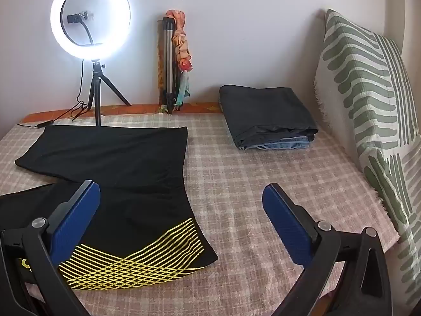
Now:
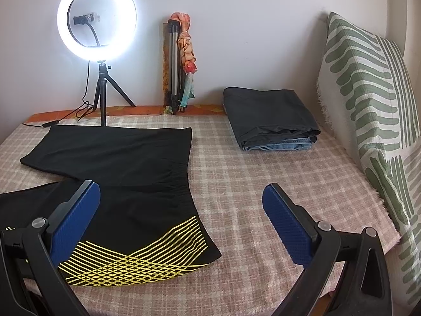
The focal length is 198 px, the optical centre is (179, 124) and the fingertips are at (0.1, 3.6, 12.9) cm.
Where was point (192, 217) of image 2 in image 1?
[187, 219]
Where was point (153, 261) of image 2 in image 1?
[149, 264]
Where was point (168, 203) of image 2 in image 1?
[164, 204]
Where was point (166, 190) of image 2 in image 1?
[163, 191]
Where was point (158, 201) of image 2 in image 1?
[154, 202]
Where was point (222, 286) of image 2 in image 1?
[219, 289]
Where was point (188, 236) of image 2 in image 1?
[184, 239]
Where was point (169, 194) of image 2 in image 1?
[166, 195]
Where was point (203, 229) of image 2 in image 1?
[199, 232]
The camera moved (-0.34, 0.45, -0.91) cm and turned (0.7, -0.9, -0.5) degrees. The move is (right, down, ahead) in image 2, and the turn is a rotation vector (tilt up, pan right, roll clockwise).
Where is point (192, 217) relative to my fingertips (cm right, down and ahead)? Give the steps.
Match in image 1: (187, 219)
Lens distortion: small
Without the rotation = (187, 219) rotated by (-0.7, 0.9, 0.5) degrees = (189, 222)
Parallax in y = 222 - 217 = 5 px, too small to triangulate
Depth: about 32.0 cm
Right of the camera: about 2.2 cm
Down from the camera: about 16.4 cm
Offset = (right, down, depth) - fingertips = (2.2, 16.4, 32.0) - (0.1, 3.6, 12.9) = (2.1, 12.8, 19.1) cm
Between the fingers? no
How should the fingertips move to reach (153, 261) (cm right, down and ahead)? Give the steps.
Match in image 1: (149, 264)
Lens distortion: too large to triangulate
Depth: about 25.5 cm
Right of the camera: about -4.1 cm
Down from the camera: about 21.6 cm
Offset = (right, down, depth) - fingertips = (-4.1, 21.6, 25.5) - (0.1, 3.6, 12.9) = (-4.2, 18.0, 12.6) cm
Between the fingers? no
